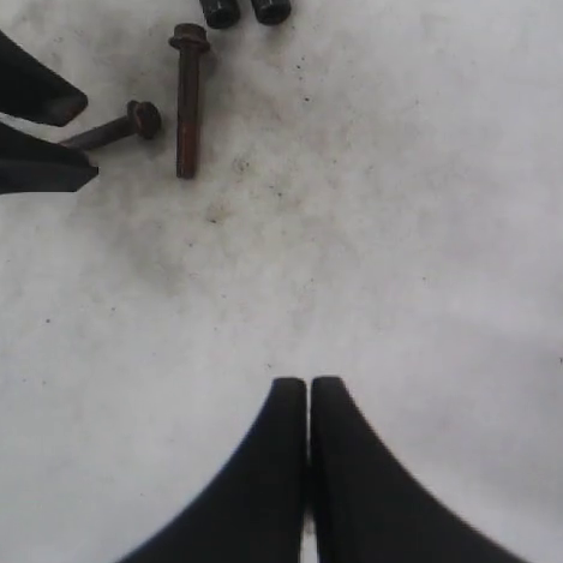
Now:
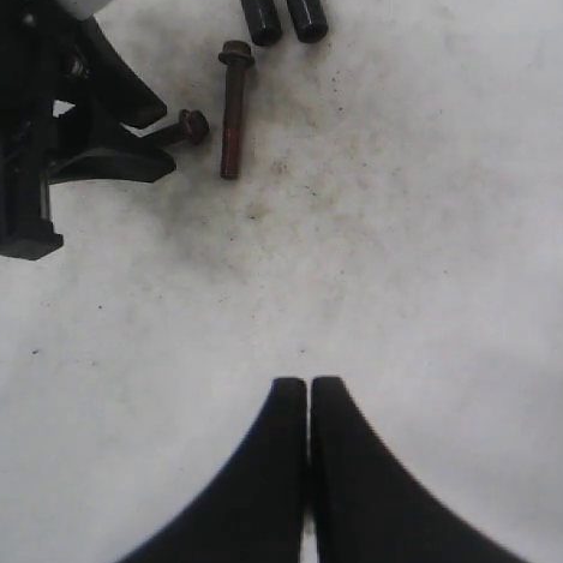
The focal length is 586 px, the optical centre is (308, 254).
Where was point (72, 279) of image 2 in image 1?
[16, 290]
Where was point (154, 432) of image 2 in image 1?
[111, 457]
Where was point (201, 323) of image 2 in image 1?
[159, 337]
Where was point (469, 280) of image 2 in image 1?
[450, 286]
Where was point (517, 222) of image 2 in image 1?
[501, 223]
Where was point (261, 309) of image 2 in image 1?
[224, 320]
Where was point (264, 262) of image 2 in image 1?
[227, 269]
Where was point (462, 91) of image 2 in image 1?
[440, 79]
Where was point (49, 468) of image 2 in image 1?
[0, 497]
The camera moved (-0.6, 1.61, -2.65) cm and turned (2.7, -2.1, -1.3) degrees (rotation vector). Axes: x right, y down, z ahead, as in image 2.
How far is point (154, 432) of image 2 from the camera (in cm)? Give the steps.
Match in image 1: (111, 457)
Lens distortion: small
Without the rotation = (111, 457) rotated by (-2.7, 2.1, 1.3) degrees = (127, 482)
Shift in y = 482 - 432 = 50 px
Pixels from centre = 482 - 254 = 228 px
Depth = (focal length * move down - pixels from centre * move ahead) / shift = (586 * 1.61 - 228 * (-2.65)) / 50 = (943.46 - (-604.2)) / 50 = 1547.66 / 50 = 31.0 cm
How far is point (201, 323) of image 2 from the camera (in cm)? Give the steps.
Match in image 1: (159, 337)
Lens distortion: small
Without the rotation = (159, 337) rotated by (-2.7, 2.1, 1.3) degrees = (178, 361)
Shift in y = 361 - 323 = 38 px
Pixels from centre = 361 - 254 = 107 px
Depth = (focal length * move down - pixels from centre * move ahead) / shift = (586 * 1.61 - 107 * (-2.65)) / 38 = (943.46 - (-283.55)) / 38 = 1227.01 / 38 = 32.3 cm
